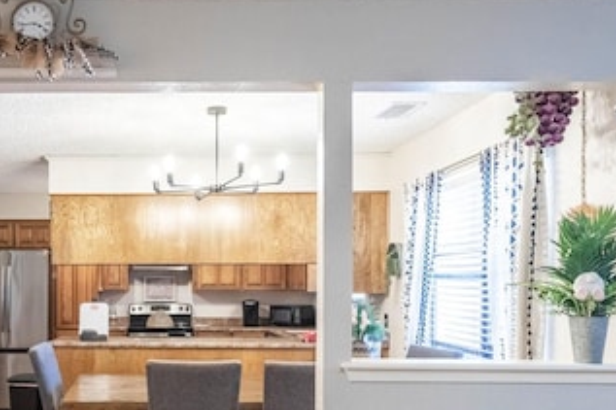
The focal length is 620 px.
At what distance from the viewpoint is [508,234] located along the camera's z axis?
3.71 metres

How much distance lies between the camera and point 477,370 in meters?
2.41

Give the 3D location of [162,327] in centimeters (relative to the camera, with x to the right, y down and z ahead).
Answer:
(-141, 118, 578)

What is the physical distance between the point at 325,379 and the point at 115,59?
1.42 meters

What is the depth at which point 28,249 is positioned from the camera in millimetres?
6214

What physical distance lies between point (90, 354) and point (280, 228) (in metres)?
2.06

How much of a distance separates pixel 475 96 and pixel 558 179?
99 centimetres

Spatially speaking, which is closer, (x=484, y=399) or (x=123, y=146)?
(x=484, y=399)

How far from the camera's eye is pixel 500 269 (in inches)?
152

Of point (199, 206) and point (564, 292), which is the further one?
point (199, 206)

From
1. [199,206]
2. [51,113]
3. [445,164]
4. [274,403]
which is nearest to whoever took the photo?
[274,403]

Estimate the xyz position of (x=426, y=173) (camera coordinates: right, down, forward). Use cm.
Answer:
(87, -22, 506)

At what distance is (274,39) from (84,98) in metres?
1.63

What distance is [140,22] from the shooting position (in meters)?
2.34

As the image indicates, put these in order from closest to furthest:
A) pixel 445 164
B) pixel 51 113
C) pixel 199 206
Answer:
pixel 51 113 < pixel 445 164 < pixel 199 206

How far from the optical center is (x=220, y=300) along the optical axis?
245 inches

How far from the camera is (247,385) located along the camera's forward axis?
3.60 metres

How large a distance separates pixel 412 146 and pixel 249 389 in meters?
2.70

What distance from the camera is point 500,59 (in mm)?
2535

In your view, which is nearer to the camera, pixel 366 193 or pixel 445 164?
pixel 445 164

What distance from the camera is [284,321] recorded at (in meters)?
6.04

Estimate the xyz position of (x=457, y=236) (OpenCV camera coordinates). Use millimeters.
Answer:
(991, 231, 4525)

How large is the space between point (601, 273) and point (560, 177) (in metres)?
0.88
